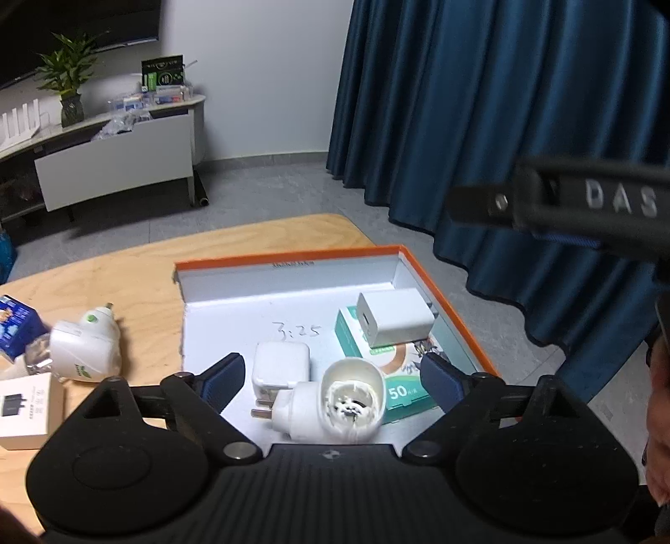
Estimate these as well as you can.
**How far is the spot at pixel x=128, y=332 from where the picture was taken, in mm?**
The depth is 244mm.

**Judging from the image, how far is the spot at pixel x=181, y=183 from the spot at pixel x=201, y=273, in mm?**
That's roughly 1305mm.

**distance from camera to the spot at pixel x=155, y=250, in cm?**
Close to 33.9cm.

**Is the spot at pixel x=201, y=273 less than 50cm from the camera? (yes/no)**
yes

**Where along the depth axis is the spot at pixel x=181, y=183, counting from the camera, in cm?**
Maybe 131.2cm.

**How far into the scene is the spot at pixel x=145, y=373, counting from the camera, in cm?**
About 21.8cm.

